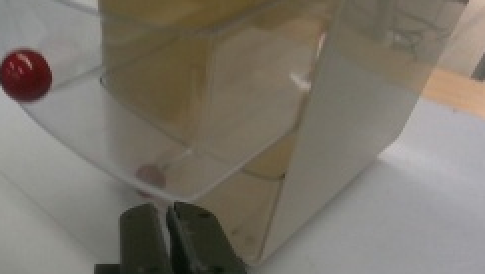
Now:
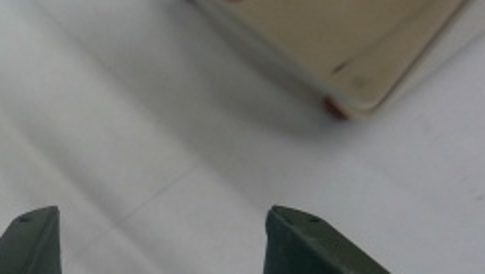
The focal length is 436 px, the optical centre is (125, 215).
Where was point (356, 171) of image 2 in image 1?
out of view
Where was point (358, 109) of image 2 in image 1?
[249, 258]
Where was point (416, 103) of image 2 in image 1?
[303, 246]
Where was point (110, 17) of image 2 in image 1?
[79, 201]
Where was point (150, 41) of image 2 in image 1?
[108, 216]
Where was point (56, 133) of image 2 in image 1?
out of view
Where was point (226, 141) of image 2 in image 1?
out of view
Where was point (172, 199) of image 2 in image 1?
out of view
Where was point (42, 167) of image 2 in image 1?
out of view
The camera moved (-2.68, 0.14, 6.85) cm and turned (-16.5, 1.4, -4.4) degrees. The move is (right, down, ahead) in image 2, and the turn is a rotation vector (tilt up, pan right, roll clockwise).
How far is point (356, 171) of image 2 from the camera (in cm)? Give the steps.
In image 1: out of view, so can't triangulate
Depth by eye ≈ 17.4 cm
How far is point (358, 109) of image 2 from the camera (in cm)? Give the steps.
In image 1: (249, 258)
Lens distortion: small
With the camera's turn undone = (249, 258) rotated by (16.5, -1.4, 4.4) degrees = (240, 141)
Parallax in x = 240 - 358 = -118 px
Pixels from centre = 240 - 125 = 115 px
Depth = (focal length × move right - pixels from centre × move ahead) / parallax = (436 × (-2.68) - 115 × 6.85) / (-118) = (-1168.48 - 787.75) / (-118) = -1956.23 / (-118) = 16.6 cm
